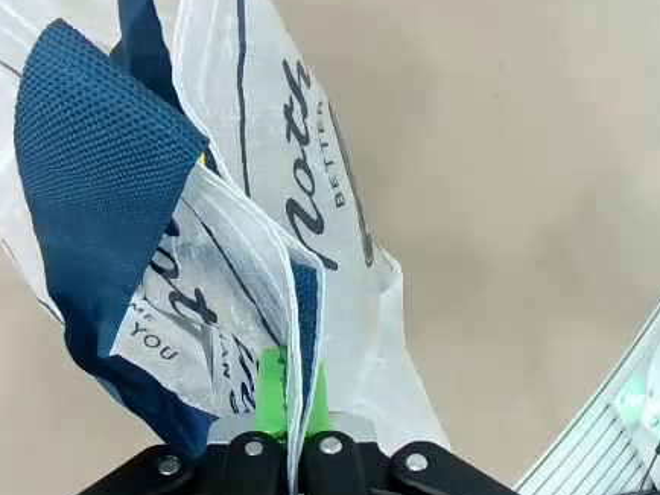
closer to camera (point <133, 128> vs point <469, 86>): point <133, 128>
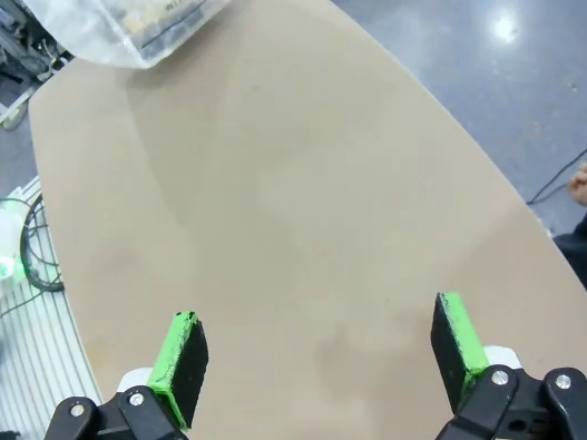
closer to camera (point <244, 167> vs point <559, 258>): point <559, 258>
